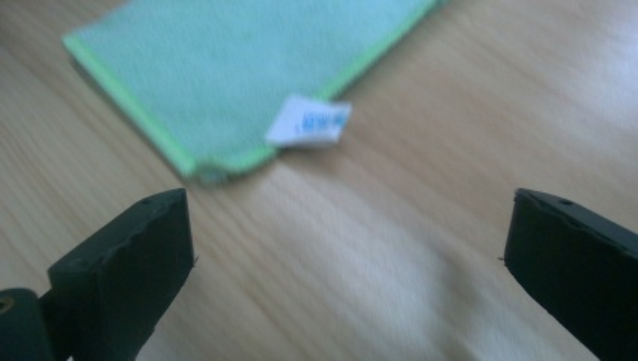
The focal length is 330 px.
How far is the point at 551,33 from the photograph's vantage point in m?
0.17

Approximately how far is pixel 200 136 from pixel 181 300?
2.51 inches

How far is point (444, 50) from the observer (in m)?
0.17

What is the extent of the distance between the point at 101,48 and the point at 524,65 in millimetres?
208

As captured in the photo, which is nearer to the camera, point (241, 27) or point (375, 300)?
point (375, 300)

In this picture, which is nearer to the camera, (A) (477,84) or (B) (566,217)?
(B) (566,217)

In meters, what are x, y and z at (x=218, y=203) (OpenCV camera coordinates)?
(-0.039, 0.009, 0.129)

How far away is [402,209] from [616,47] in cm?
14.8

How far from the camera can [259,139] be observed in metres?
0.14

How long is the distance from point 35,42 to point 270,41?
5.05 inches

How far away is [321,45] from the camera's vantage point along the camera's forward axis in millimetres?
160

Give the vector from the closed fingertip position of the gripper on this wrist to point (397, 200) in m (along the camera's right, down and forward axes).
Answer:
(0.022, 0.002, 0.015)

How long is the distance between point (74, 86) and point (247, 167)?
10.4cm

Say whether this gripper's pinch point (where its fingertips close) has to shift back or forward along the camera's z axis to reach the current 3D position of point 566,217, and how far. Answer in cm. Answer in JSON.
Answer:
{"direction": "back", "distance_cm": 4.3}

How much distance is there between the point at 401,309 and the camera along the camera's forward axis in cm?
11.0

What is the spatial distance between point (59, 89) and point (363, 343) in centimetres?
17.9

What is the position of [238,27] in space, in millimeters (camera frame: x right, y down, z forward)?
(-41, -78, 167)

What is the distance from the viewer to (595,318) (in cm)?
6.5

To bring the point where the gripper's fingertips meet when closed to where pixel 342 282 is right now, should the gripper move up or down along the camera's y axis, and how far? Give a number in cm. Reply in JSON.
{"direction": "down", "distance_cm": 2.9}

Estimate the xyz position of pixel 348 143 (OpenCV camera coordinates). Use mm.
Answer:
(13, -16, 140)

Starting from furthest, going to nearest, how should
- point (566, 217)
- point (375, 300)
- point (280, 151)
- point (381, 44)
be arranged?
point (381, 44), point (280, 151), point (375, 300), point (566, 217)

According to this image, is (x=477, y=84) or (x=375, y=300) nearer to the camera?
(x=375, y=300)

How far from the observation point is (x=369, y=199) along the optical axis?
0.421 ft

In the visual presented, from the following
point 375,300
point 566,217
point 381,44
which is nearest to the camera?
point 566,217

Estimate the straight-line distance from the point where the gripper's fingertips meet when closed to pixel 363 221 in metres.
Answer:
0.02

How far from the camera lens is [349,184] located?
0.432 ft

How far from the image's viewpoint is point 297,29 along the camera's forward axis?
6.49 inches
